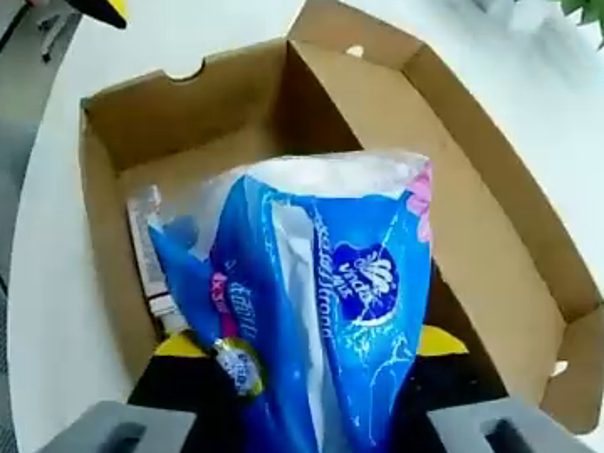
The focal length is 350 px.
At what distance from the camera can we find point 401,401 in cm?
7.3

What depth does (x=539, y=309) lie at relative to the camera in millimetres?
210

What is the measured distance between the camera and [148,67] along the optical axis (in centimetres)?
31.4

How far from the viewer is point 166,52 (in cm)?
32.4

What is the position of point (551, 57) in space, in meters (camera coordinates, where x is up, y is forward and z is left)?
(0.248, 0.408, -0.396)

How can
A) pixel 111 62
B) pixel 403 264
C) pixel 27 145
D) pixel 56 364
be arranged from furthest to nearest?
pixel 111 62 > pixel 27 145 > pixel 56 364 > pixel 403 264

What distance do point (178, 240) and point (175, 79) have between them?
6.14 inches

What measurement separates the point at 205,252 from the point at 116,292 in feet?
0.33

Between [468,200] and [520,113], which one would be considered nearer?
[468,200]

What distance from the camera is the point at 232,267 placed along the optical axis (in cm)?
8.4

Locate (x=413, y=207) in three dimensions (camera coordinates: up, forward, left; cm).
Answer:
(0.4, 8.8, -2.8)

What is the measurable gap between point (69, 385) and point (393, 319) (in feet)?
0.80

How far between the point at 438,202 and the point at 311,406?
6.67 inches

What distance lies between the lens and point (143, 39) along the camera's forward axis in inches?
13.03

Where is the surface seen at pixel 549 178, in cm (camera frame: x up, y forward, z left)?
(4.0, 30.8, -26.3)

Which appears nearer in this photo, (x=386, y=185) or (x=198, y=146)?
(x=386, y=185)

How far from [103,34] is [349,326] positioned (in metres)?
0.44

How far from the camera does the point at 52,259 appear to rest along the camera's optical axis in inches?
9.04

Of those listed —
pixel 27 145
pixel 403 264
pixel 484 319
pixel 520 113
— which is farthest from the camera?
pixel 520 113

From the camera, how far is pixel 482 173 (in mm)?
278

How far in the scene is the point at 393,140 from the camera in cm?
21.8

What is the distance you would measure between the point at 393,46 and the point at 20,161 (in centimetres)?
37.3
